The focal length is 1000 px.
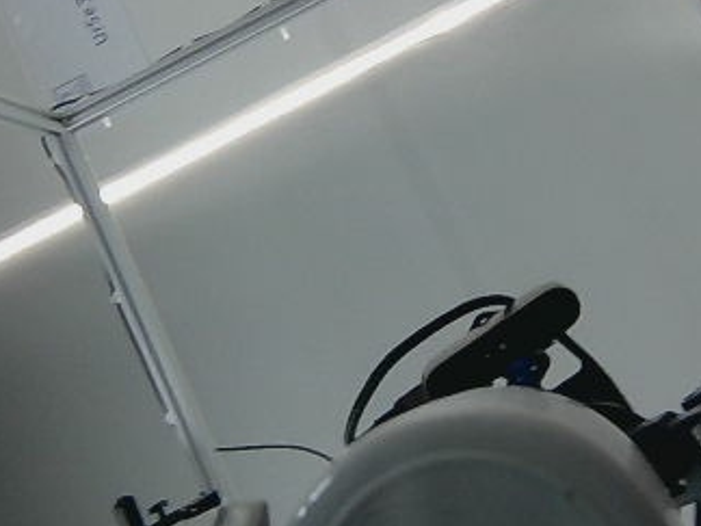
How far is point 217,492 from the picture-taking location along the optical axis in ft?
4.58

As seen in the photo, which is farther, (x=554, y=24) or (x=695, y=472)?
(x=554, y=24)

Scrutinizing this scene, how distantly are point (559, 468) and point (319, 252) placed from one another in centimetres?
238.9

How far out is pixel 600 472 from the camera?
14.0 centimetres

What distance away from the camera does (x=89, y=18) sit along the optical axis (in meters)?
2.68

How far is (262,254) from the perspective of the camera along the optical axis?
100.49 inches

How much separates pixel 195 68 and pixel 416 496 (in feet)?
4.60

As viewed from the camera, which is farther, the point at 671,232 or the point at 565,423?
the point at 671,232

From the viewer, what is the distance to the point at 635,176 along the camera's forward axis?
2.39 metres

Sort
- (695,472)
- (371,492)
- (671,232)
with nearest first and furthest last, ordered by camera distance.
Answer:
(371,492)
(695,472)
(671,232)

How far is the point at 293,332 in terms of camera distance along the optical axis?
8.341 ft

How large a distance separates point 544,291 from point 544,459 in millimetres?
319

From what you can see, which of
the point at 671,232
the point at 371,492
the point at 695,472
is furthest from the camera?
the point at 671,232

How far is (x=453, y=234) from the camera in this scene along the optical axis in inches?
97.22

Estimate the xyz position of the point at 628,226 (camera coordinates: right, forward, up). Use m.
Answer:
(0.676, 2.399, 0.088)

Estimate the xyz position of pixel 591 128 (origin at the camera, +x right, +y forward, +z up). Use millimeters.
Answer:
(591, 2407, 328)

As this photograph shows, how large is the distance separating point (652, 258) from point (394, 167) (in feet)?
2.19

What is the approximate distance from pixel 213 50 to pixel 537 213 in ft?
3.91

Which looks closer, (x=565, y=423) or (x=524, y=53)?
(x=565, y=423)

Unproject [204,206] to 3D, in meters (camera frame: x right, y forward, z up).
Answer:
(-0.371, 2.577, 0.145)

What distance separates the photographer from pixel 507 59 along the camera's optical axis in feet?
7.99

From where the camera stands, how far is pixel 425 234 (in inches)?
97.67

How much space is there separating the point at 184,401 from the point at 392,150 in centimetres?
121.7
